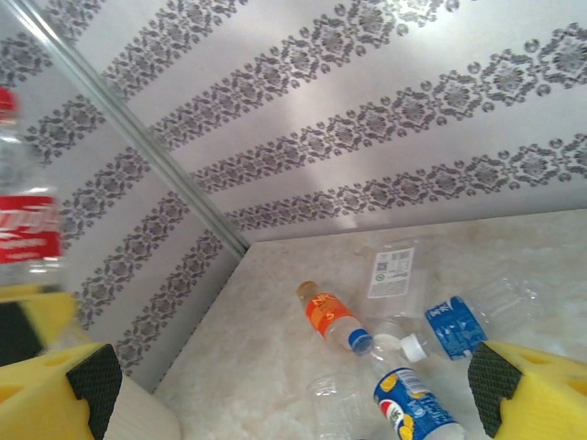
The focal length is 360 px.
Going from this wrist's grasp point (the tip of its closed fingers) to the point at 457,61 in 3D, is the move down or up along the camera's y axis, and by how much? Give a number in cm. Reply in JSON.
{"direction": "up", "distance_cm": 23.3}

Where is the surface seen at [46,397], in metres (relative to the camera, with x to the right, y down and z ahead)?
(-0.047, 0.033, 0.067)

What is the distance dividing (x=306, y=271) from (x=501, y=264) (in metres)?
0.352

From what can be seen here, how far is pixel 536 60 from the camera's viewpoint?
15.72 inches

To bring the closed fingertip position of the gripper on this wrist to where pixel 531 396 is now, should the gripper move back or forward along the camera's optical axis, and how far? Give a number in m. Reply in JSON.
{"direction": "back", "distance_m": 0.022}

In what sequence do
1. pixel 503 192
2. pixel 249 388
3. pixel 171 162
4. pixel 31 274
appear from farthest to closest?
pixel 171 162 → pixel 249 388 → pixel 503 192 → pixel 31 274

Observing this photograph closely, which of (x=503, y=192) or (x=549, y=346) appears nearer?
(x=549, y=346)

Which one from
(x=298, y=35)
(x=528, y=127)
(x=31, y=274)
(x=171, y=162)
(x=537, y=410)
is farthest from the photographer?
(x=171, y=162)

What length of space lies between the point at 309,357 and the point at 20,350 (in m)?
0.412

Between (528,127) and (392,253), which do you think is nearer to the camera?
(528,127)

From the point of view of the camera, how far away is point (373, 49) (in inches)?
18.42

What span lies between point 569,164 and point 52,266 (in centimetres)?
58.0

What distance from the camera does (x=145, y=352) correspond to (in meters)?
0.780

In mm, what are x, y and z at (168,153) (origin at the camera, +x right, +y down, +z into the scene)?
(-292, -164, 839)

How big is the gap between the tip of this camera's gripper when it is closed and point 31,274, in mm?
239

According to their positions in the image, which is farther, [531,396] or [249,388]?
[249,388]

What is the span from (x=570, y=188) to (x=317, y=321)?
1.287ft

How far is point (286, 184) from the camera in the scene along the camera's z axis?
29.14 inches

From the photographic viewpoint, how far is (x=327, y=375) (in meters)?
0.517

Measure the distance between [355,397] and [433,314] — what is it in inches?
6.09

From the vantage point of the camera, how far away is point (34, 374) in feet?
0.238

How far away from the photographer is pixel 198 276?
89.8 centimetres

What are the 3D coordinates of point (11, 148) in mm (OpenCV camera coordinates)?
(-200, -53, 253)

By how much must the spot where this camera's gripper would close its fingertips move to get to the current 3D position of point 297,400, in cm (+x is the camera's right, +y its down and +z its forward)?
(0.5, 21.8, 42.2)

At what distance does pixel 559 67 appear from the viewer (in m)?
0.394

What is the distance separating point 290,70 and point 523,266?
42.7 centimetres

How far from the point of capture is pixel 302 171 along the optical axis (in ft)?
2.278
